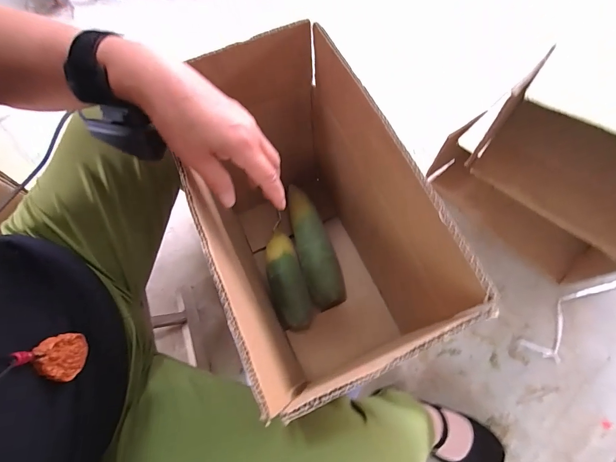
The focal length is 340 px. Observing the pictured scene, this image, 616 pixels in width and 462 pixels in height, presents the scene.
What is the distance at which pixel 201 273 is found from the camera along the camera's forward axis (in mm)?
771

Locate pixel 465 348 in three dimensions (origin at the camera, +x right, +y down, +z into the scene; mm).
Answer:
(318, 237, 680)

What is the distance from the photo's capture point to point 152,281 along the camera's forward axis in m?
0.763

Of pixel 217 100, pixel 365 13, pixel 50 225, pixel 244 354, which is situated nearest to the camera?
pixel 244 354

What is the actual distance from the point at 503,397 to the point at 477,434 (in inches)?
3.68

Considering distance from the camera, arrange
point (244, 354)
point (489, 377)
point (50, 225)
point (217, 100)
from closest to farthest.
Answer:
point (244, 354), point (217, 100), point (50, 225), point (489, 377)

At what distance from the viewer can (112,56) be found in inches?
9.74

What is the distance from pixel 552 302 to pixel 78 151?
0.873 metres

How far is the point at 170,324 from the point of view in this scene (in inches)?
26.90

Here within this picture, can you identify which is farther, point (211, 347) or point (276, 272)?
point (211, 347)

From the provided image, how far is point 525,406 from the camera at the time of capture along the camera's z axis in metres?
0.639

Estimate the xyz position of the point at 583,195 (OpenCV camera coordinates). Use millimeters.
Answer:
(492, -63, 603)

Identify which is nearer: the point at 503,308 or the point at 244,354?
the point at 244,354

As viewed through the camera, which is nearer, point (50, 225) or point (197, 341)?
point (50, 225)

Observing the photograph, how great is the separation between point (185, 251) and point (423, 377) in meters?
0.589

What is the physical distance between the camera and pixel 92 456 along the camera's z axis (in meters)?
0.325

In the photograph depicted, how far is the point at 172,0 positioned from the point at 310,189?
1.055 meters

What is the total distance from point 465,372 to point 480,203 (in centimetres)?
35.8

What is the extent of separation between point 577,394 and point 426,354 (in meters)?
0.285

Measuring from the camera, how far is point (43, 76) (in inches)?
10.62

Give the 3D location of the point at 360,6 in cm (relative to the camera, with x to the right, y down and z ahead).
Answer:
(20.7, -89.0, 133.6)

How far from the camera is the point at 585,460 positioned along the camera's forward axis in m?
0.607

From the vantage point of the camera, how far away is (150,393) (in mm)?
363
